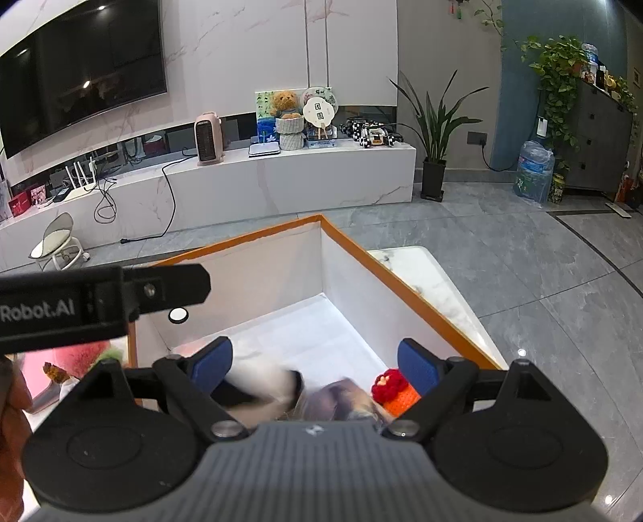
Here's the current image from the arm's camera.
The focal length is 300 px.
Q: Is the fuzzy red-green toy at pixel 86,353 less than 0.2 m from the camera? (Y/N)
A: N
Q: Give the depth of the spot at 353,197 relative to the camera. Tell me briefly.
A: Maybe 1.49 m.
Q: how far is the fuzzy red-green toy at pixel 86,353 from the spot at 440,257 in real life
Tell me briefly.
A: Roughly 1.19 m in a straight line.
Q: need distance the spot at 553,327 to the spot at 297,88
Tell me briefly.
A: About 1.56 m, straight-line.
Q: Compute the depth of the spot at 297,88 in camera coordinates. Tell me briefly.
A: Estimated at 1.34 m.
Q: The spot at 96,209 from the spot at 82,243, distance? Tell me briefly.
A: They're about 0.25 m apart.
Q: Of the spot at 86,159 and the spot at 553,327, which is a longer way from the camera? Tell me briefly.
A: I'd go with the spot at 86,159.
